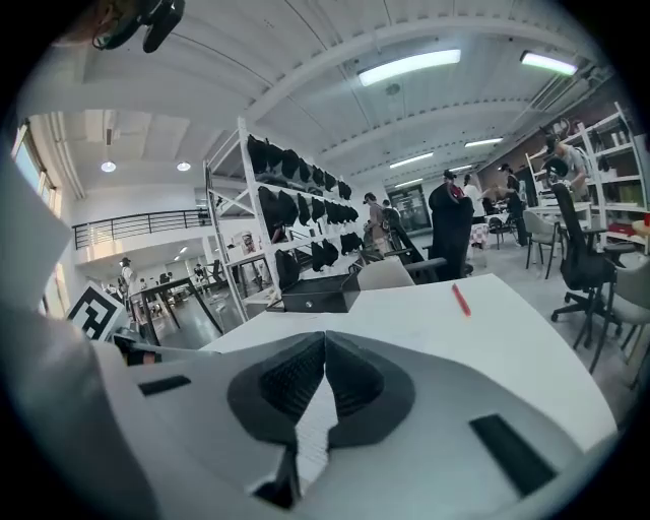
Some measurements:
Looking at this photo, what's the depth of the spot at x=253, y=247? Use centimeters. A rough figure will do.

About 116 centimeters.

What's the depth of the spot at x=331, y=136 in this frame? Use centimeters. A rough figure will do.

245 centimeters from the camera.

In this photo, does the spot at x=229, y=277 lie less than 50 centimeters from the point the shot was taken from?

Nope.

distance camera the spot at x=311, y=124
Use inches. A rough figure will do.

I'd estimate 79 inches.

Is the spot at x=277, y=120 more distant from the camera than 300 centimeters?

Nope.

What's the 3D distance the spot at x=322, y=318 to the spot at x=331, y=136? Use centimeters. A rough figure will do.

My estimate is 320 centimeters.

